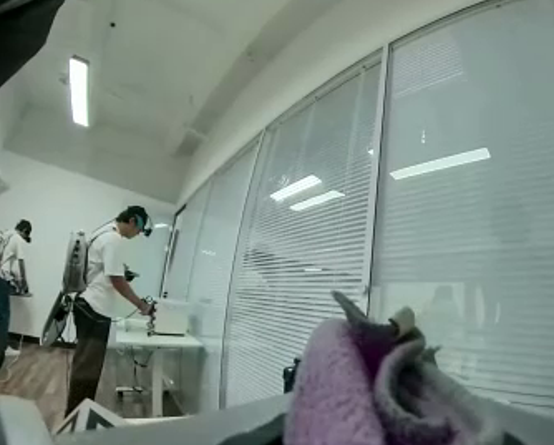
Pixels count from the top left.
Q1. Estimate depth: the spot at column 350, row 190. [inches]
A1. Approximately 37.1 inches.

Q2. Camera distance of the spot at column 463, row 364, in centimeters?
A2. The spot at column 463, row 364 sits about 40.6 centimeters away.

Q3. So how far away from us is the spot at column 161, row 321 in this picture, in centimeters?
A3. It's 198.8 centimeters away.

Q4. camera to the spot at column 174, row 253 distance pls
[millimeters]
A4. It's about 3794 millimeters away.

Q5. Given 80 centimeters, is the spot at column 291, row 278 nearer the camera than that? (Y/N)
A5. N

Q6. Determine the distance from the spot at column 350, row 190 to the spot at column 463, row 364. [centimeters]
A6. ~71.8 centimeters

